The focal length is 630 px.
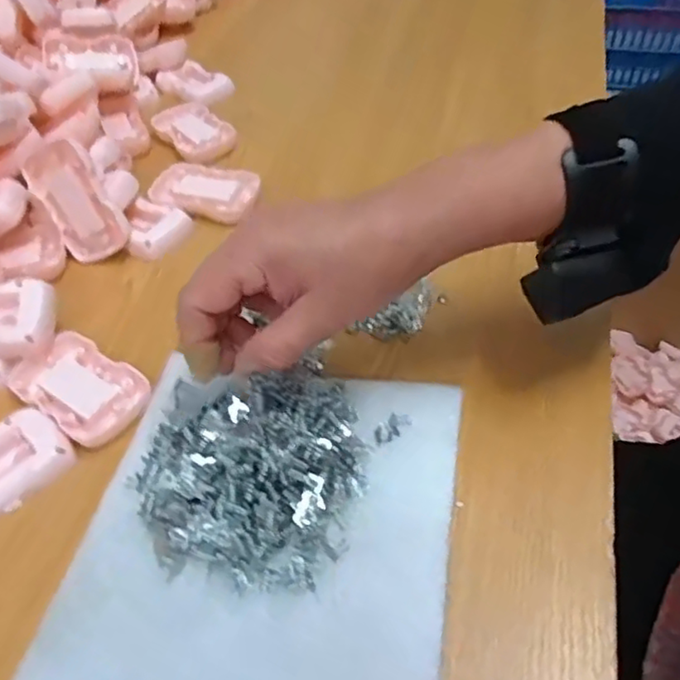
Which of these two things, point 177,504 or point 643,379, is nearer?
point 177,504

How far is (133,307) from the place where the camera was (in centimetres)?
47.4

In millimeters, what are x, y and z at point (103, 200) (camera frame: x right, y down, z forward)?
(-178, -105, 469)

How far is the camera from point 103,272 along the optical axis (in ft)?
1.59

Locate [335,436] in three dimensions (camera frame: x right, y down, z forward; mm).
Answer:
(-2, 54, 354)

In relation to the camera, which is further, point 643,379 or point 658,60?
point 658,60

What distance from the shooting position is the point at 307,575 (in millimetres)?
302

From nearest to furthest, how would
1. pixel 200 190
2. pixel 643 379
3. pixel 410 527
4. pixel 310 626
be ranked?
pixel 310 626, pixel 410 527, pixel 200 190, pixel 643 379

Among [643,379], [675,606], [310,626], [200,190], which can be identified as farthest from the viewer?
[643,379]

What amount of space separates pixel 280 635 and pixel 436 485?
110 mm

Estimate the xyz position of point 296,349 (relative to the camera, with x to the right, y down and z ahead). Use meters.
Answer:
(-0.022, 0.005, 0.310)

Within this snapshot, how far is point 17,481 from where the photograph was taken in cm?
34.8

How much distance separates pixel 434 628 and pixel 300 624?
0.06 metres

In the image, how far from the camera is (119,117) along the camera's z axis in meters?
0.62

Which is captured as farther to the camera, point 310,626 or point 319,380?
point 319,380

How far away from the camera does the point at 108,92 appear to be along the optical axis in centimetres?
63.4

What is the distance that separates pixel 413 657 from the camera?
28.1 centimetres

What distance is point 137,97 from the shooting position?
26.41 inches

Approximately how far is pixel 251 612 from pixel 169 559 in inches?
1.98

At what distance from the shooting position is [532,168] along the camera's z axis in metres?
0.30

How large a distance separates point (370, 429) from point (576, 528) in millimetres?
120

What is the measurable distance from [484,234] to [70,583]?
10.71 inches

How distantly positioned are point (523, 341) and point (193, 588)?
0.817 ft
